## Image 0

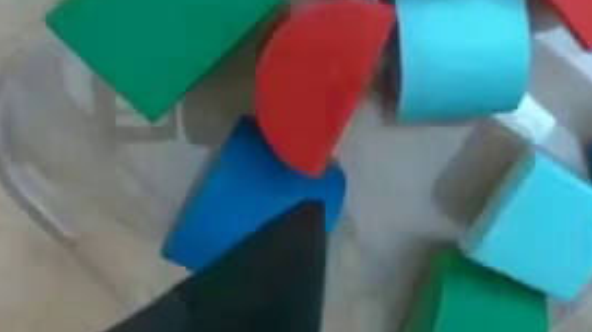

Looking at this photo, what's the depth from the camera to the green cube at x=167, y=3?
6 in

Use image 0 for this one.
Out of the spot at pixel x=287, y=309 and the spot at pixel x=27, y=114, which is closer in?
the spot at pixel x=287, y=309

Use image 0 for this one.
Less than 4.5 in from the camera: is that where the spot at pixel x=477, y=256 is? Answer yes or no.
no

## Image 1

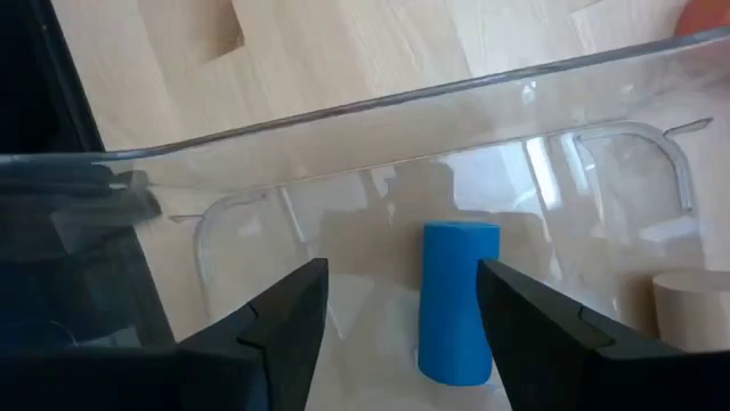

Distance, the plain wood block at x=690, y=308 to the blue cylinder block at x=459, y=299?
3 in

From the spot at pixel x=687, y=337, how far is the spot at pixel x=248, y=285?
7 in

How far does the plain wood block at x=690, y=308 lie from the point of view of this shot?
5 in

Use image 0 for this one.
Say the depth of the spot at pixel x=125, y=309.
8 in

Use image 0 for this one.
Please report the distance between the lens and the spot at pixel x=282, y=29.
6 in

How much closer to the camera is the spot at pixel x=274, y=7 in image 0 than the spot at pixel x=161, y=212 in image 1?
2 in

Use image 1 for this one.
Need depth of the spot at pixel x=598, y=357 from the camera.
2 in

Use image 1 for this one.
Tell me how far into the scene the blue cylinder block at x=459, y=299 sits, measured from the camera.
6 in

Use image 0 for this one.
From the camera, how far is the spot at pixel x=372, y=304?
8 in

